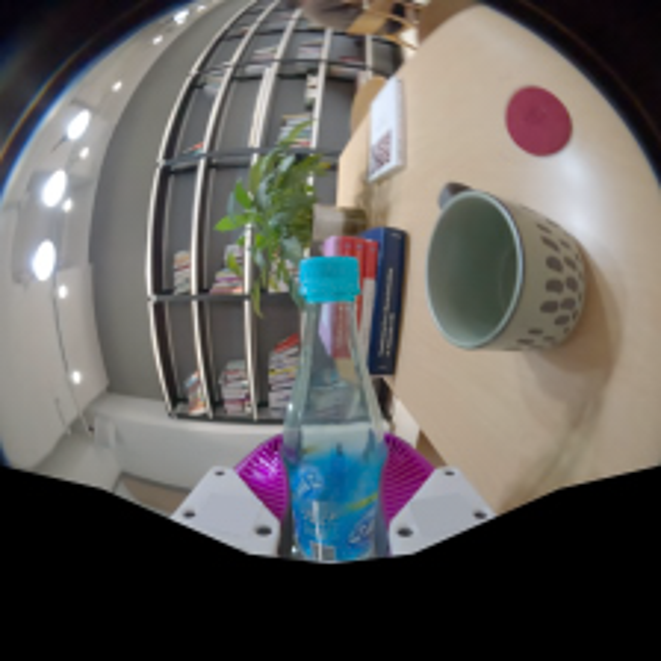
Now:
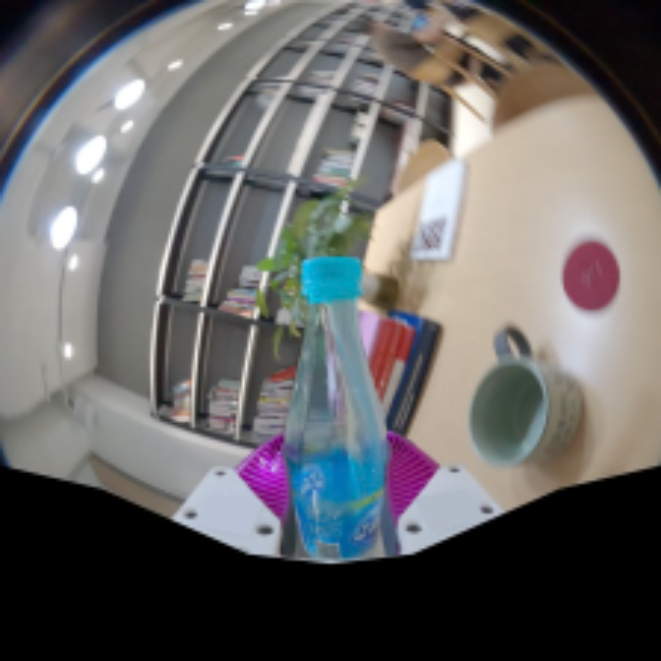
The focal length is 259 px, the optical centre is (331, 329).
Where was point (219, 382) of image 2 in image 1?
[227, 365]
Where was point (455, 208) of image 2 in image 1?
[397, 118]
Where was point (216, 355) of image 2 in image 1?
[219, 339]
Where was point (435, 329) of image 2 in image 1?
[400, 236]
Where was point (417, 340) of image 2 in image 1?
[383, 252]
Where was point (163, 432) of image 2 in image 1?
[184, 429]
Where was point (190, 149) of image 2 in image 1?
[150, 152]
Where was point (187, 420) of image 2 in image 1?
[204, 411]
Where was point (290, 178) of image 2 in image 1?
[252, 151]
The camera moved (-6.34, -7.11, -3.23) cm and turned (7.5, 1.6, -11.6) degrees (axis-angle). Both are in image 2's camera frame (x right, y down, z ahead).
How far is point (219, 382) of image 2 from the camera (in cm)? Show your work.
Match in image 1: (227, 365)
Lens distortion: too large to triangulate
Depth: about 202.6 cm
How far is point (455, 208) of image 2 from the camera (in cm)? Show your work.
Match in image 1: (397, 118)
Lens distortion: too large to triangulate
Depth: about 42.1 cm
